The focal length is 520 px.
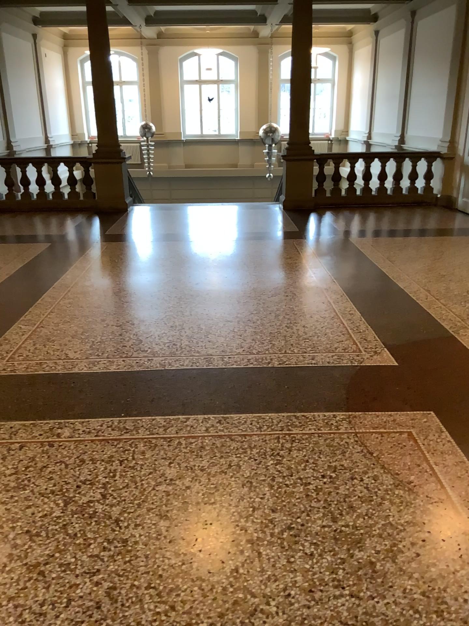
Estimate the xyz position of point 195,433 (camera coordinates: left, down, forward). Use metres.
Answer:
(0.19, 0.64, 2.63)

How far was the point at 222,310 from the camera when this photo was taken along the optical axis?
14.1 feet

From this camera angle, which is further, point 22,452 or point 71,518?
point 22,452

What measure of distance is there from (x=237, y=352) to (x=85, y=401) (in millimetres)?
1079

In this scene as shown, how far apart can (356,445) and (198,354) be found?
1346 millimetres

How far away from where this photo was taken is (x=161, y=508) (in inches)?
83.3

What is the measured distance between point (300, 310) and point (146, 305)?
1302 mm

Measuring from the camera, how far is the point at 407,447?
249 centimetres

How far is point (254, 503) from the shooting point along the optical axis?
7.02 feet

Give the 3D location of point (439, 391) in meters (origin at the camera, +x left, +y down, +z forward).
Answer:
(-1.19, 0.49, 2.99)

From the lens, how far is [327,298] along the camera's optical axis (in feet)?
14.9

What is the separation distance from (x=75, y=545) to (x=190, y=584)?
48 centimetres

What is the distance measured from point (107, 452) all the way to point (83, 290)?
2.60 metres

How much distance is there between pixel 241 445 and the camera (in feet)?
8.32

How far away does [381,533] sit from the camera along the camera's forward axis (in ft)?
6.49

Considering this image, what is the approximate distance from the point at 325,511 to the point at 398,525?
28cm

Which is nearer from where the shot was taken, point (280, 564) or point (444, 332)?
point (280, 564)

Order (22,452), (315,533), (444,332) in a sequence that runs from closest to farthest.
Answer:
(315,533) → (22,452) → (444,332)

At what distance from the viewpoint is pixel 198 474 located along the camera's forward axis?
233 centimetres

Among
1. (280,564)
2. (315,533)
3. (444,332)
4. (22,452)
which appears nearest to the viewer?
(280,564)

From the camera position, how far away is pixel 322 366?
10.9ft

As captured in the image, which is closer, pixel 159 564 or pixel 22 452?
pixel 159 564

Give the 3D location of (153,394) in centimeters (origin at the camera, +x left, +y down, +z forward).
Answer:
(46, 51, 300)
